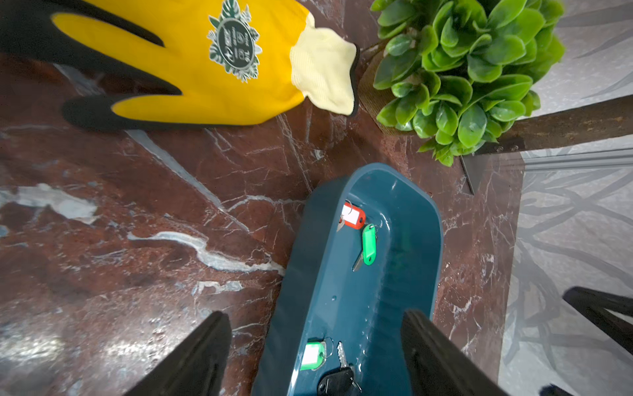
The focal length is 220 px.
Q: Which should a helper touch first if told to work through the objects from left to right in this photo, the green-tagged key at (370, 228) or the glove?
A: the glove
Q: A cursor meant for the green-tagged key at (370, 228) was placed on the glove by mistake. Which direction, as seen in this photo, corrects it: right or left?
A: right
Q: Suppose the glove and the green-tagged key at (370, 228) were shifted, keeping their distances from the camera, so it looked straight through both. Which would be in front, the glove or the green-tagged key at (370, 228)?
A: the glove
Q: Scanning this photo from bottom to top, which do you reach first, the glove or the green-tagged key at (370, 228)?
A: the green-tagged key
Q: Adding atmospheric haze in post, where far objects fade toward gray, which of the glove or the green-tagged key at (370, 228) would keep more of its original color?
A: the glove
Q: Scanning the photo from top to bottom, which of the green-tagged key at (370, 228) or the glove would you reach last?
A: the green-tagged key
